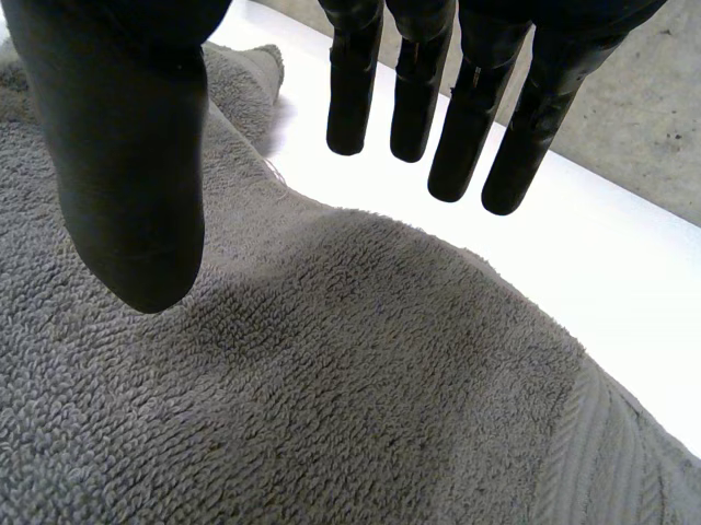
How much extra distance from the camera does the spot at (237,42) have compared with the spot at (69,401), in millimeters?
483 millimetres.
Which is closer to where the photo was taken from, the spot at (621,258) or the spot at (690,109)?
The spot at (621,258).
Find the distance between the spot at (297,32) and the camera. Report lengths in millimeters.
723 millimetres.
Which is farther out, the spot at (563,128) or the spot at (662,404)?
The spot at (563,128).
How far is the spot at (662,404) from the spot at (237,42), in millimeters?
634 millimetres.
